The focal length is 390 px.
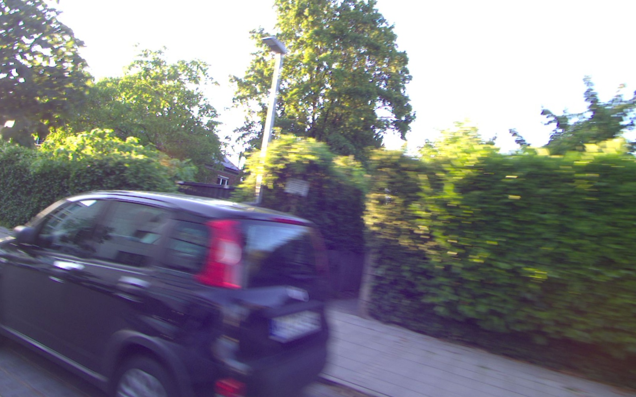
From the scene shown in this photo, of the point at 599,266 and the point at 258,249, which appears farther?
the point at 599,266

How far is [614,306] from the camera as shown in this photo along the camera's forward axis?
4.61m

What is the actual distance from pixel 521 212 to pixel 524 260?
1.98ft

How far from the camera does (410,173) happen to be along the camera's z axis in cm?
610

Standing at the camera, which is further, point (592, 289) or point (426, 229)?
point (426, 229)

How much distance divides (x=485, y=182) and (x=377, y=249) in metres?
1.82

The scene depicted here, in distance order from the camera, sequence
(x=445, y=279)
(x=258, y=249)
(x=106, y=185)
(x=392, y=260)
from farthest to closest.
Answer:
(x=106, y=185) > (x=392, y=260) > (x=445, y=279) > (x=258, y=249)

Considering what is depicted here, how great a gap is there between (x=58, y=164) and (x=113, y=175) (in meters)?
2.78

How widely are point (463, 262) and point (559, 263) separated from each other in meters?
1.10

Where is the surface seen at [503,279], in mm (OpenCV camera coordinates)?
(2392, 1014, 5110)

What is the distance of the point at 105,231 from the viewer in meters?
2.72

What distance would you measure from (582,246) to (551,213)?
1.61ft

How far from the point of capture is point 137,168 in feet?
31.0

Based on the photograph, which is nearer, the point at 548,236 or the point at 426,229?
the point at 548,236

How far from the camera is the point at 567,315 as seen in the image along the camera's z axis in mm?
4821

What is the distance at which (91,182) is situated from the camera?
10039 millimetres

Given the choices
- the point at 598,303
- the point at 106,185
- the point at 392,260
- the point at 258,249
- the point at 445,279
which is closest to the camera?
the point at 258,249

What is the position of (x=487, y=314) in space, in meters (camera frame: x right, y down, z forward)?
(2.26, 1.50, 5.25)

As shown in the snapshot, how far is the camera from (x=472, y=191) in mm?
5454

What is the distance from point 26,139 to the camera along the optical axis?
263 inches

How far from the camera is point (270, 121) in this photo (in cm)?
757

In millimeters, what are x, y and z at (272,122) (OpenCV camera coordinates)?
(-893, -1436, 7678)

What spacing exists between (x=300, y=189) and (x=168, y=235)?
199 inches
